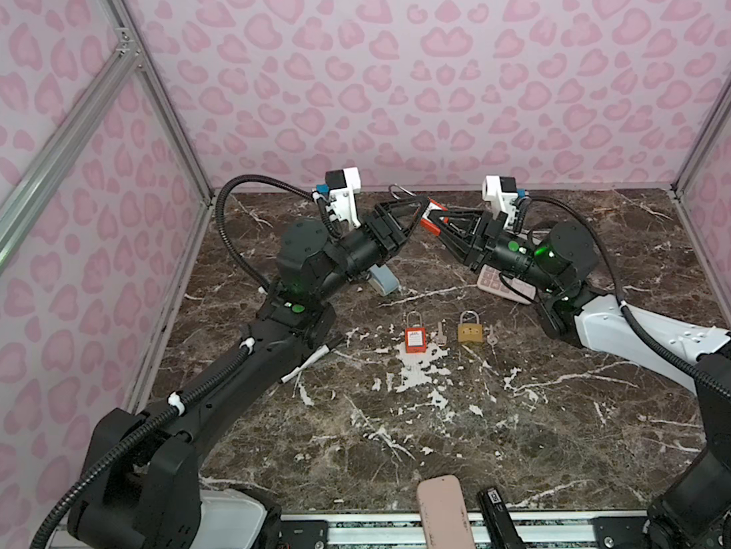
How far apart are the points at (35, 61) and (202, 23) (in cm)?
29.5
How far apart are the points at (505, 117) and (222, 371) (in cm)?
82.6
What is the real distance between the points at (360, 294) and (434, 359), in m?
0.211
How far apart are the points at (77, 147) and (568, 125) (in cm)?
94.6
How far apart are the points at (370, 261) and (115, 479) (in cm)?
35.8
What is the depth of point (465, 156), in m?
1.198
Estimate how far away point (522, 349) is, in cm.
95.7
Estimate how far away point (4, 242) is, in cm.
64.1
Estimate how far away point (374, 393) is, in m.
0.904
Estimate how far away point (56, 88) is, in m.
0.785
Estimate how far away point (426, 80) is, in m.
1.046
